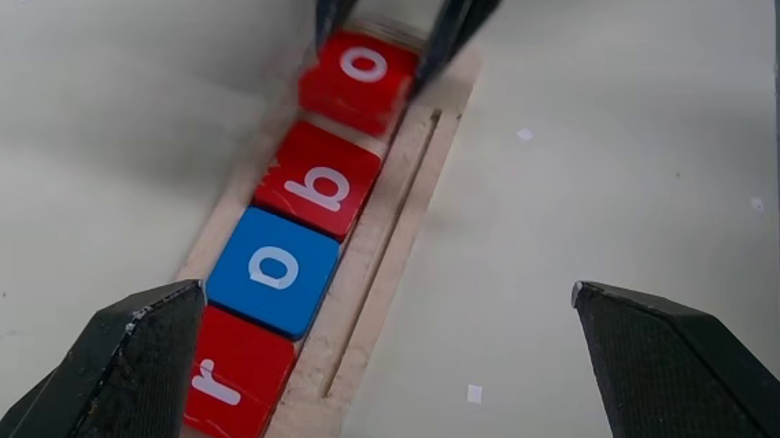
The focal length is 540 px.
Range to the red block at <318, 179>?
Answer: 16.6 cm
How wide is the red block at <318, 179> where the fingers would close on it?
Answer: 3.0 cm
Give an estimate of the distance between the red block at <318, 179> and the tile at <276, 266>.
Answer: 3.1 cm
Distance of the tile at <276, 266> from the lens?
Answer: 15.4 cm
